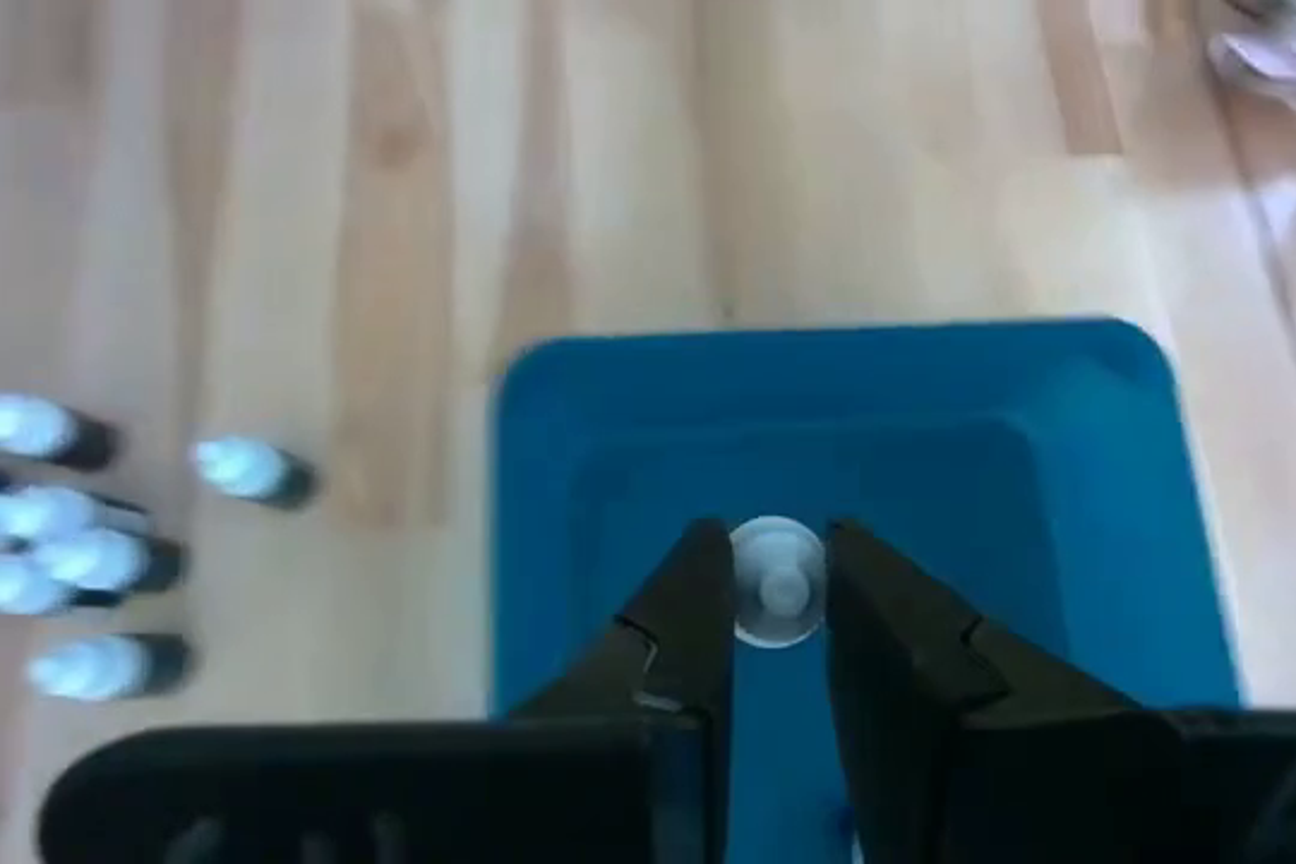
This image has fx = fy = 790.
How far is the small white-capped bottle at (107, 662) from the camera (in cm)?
22.6
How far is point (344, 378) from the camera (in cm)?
27.5
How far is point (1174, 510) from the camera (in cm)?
21.0
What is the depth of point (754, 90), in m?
0.310
